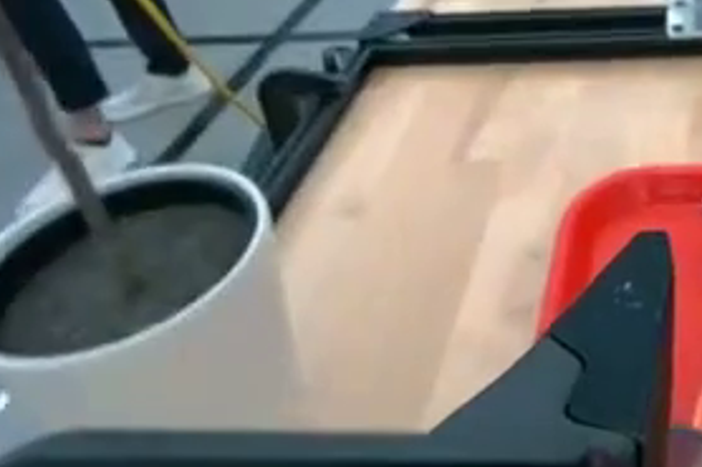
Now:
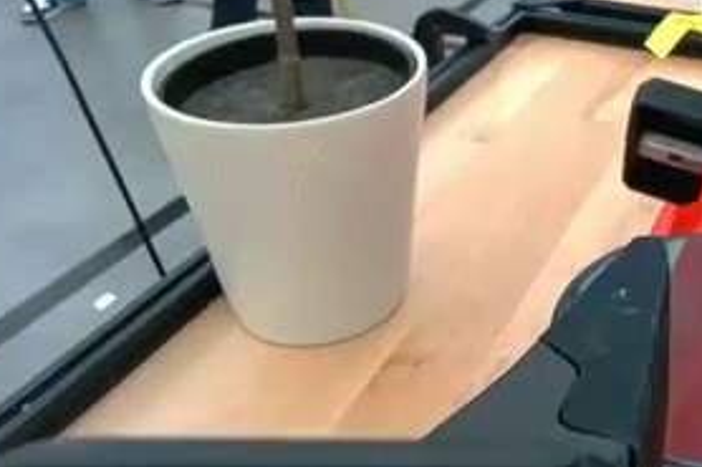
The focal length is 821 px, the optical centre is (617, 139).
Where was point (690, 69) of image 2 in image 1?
[556, 75]
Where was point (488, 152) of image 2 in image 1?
[363, 227]
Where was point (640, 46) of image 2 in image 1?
[498, 59]
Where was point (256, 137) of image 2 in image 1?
[92, 363]
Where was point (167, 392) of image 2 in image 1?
out of view
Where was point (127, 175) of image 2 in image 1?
out of view
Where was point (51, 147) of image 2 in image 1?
out of view
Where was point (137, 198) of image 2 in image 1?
hidden
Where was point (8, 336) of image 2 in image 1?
out of view
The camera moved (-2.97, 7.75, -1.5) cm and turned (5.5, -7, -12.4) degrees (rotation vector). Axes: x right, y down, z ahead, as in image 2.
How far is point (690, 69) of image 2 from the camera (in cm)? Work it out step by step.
Same point in image 1: (556, 75)
Lens distortion: small
Corrected for the turn = (556, 75) rotated by (-5.5, 7, 12.4) degrees = (662, 153)
Disparity in y = 153 − 69 = 84 px
Pixels from centre = 153 − 139 = 14 px
Depth = (focal length × move down − pixels from centre × move ahead) / disparity = (821 × 7.75 − 14 × (-1.5)) / 84 = (6362.75 − (-21)) / 84 = 6383.75 / 84 = 76.0 cm
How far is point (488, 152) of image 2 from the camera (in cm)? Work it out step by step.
Same point in image 1: (363, 227)
Lens distortion: small
Corrected for the turn = (363, 227) rotated by (-5.5, 7, 12.4) degrees = (446, 258)
Disparity in y = 258 − 152 = 106 px
Pixels from centre = 258 − 139 = 119 px
Depth = (focal length × move down − pixels from centre × move ahead) / disparity = (821 × 7.75 − 119 × (-1.5)) / 106 = (6362.75 − (-178.5)) / 106 = 6541.25 / 106 = 61.7 cm
